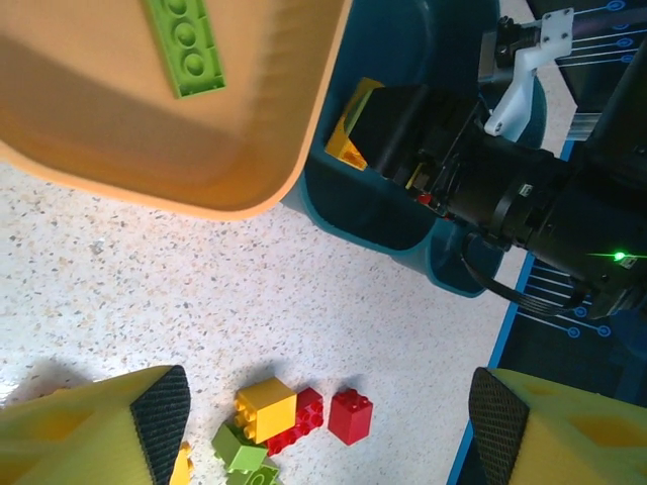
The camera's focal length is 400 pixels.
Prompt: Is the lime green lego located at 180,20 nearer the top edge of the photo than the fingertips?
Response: yes

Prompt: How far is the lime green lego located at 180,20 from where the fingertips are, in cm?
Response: approximately 22.0 cm

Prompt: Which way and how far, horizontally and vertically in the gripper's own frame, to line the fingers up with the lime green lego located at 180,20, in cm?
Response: 8.6 cm to the left / 8.4 cm up

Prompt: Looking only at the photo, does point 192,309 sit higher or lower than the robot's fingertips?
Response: higher

